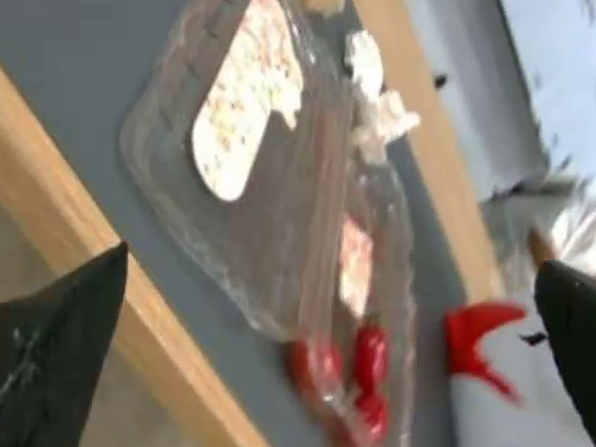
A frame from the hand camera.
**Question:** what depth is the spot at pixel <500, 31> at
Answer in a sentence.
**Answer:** The range from the camera to the spot at pixel <500, 31> is 313.6 cm.

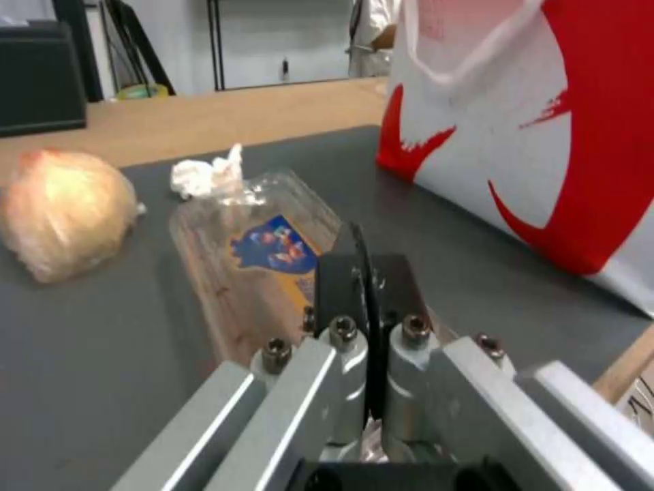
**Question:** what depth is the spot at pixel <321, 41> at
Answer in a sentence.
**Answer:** The range from the camera to the spot at pixel <321, 41> is 323.6 cm.

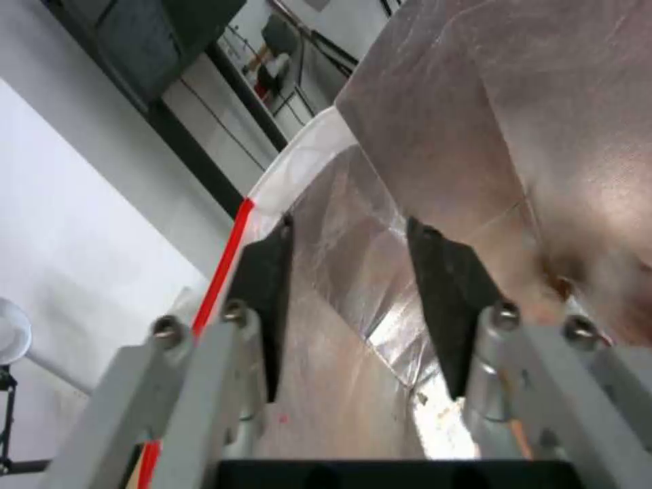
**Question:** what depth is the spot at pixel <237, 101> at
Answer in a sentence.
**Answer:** The range from the camera to the spot at pixel <237, 101> is 118.1 cm.

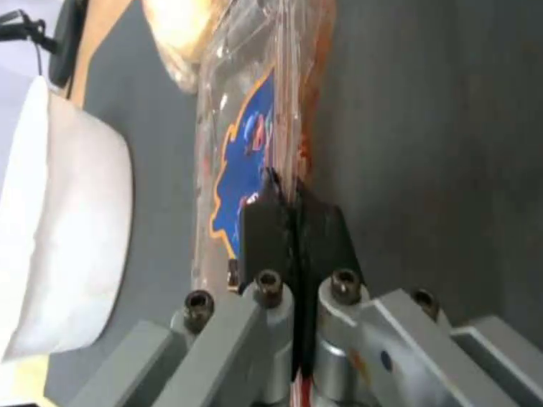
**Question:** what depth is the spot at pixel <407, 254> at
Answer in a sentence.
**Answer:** The range from the camera to the spot at pixel <407, 254> is 15.2 cm.

